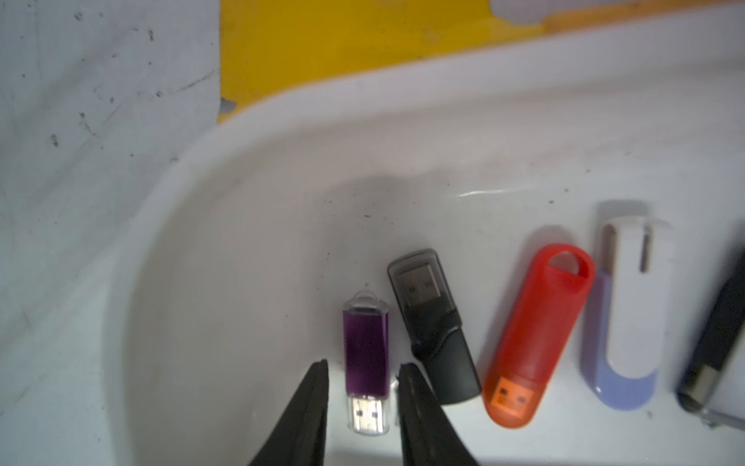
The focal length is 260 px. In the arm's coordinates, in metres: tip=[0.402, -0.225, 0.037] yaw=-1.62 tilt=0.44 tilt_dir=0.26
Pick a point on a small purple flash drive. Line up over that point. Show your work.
Small purple flash drive: pixel (366, 311)
Going straight down, the gripper lands at: (370, 367)
Offset right in the picture: about -0.001 m
Offset up in the picture: about 0.020 m
Picture right, in the arm's axes = (cos(yaw), sin(yaw)) = (cos(-1.62), sin(-1.62)) = (-0.049, -0.999)
Picture up, in the arm's axes = (-sin(yaw), cos(yaw)) = (0.999, -0.049)
Move = offset right * picture right + offset up * picture up = -0.001 * (-0.049, -0.999) + 0.020 * (0.999, -0.049) = (0.020, 0.000) m
Goal = tip + move = (0.402, -0.225) + (0.020, 0.000) = (0.422, -0.225) m
Distance to move = sqrt(0.020^2 + 0.000^2) = 0.02000 m
Lined up to begin with (within 0.02 m)? 0.02000 >= 0.02, so no
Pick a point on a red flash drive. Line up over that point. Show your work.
Red flash drive: pixel (549, 303)
Going straight down, the gripper lands at: (370, 367)
Offset right in the picture: about 0.062 m
Offset up in the picture: about 0.027 m
Picture right, in the arm's axes = (cos(yaw), sin(yaw)) = (cos(-1.62), sin(-1.62)) = (-0.049, -0.999)
Picture up, in the arm's axes = (-sin(yaw), cos(yaw)) = (0.999, -0.049)
Move = offset right * picture right + offset up * picture up = 0.062 * (-0.049, -0.999) + 0.027 * (0.999, -0.049) = (0.024, -0.063) m
Goal = tip + move = (0.402, -0.225) + (0.024, -0.063) = (0.426, -0.288) m
Distance to move = sqrt(0.024^2 + (-0.063)^2) = 0.067 m
Lined up to begin with (within 0.02 m)? 0.067 >= 0.02, so no
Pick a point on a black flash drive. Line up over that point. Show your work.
Black flash drive: pixel (428, 308)
Going straight down, the gripper lands at: (370, 367)
Offset right in the picture: about 0.022 m
Offset up in the picture: about 0.023 m
Picture right, in the arm's axes = (cos(yaw), sin(yaw)) = (cos(-1.62), sin(-1.62)) = (-0.049, -0.999)
Picture up, in the arm's axes = (-sin(yaw), cos(yaw)) = (0.999, -0.049)
Move = offset right * picture right + offset up * picture up = 0.022 * (-0.049, -0.999) + 0.023 * (0.999, -0.049) = (0.022, -0.023) m
Goal = tip + move = (0.402, -0.225) + (0.022, -0.023) = (0.424, -0.248) m
Distance to move = sqrt(0.022^2 + (-0.023)^2) = 0.032 m
Lined up to begin with (within 0.02 m)? 0.032 >= 0.02, so no
